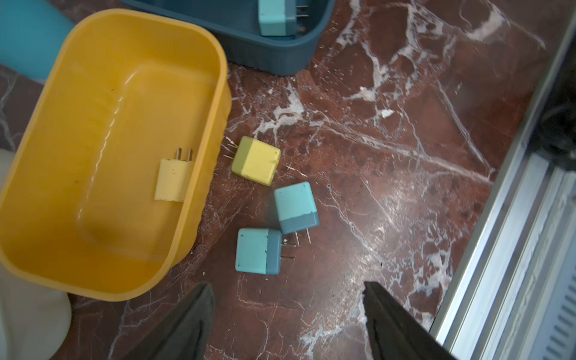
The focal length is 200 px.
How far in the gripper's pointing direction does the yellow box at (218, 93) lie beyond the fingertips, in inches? 5.5 in.
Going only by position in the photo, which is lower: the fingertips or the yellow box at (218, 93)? The fingertips.
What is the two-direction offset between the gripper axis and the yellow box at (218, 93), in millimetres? Left 64 mm, then up 70 mm.
